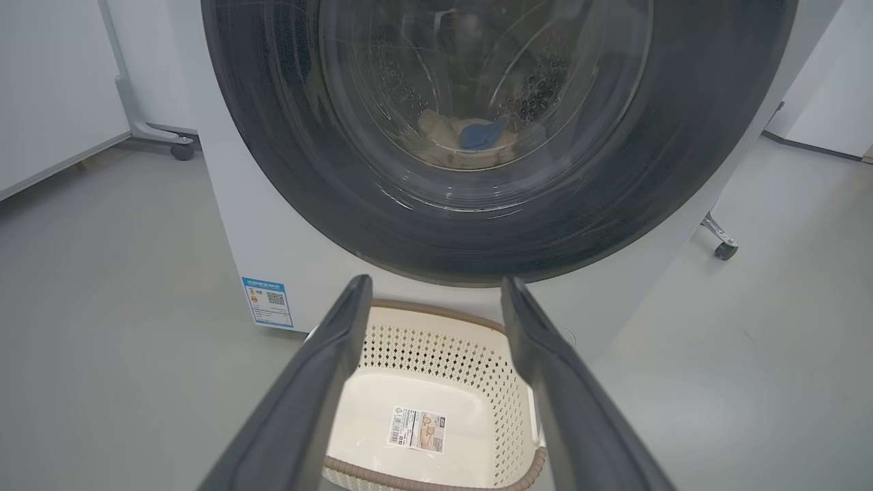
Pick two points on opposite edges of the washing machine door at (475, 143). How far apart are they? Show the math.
Actual size: about 47.3 cm
Edge pixels: (245, 143), (736, 143)
Size in the image = 736 - 245 = 491 px
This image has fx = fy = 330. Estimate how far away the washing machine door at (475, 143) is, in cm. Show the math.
Depth = focal length * actual size / size in the image = 330 * 47.3 / 491 = 31.8 cm
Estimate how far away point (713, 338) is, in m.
0.76
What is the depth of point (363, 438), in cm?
48.4
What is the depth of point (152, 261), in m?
0.71
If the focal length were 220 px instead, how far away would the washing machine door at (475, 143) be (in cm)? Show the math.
Depth = focal length * actual size / size in the image = 220 * 47.3 / 491 = 21.2 cm
